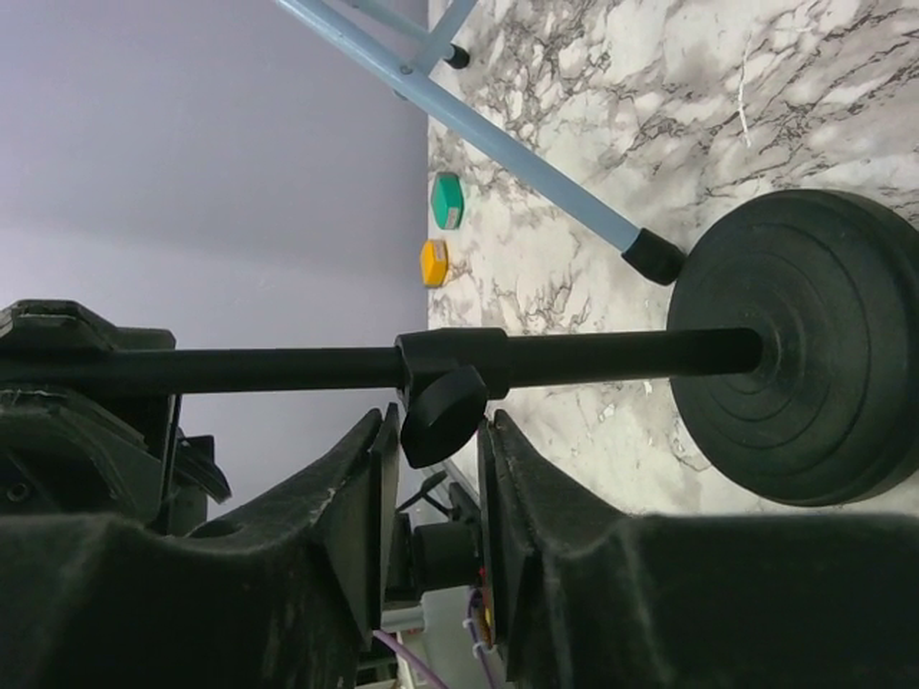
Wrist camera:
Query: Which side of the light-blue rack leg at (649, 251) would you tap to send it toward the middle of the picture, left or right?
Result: right
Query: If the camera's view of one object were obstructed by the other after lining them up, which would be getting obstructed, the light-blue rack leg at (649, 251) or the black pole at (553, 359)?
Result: the light-blue rack leg
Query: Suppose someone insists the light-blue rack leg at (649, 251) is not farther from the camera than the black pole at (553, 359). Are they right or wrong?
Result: wrong
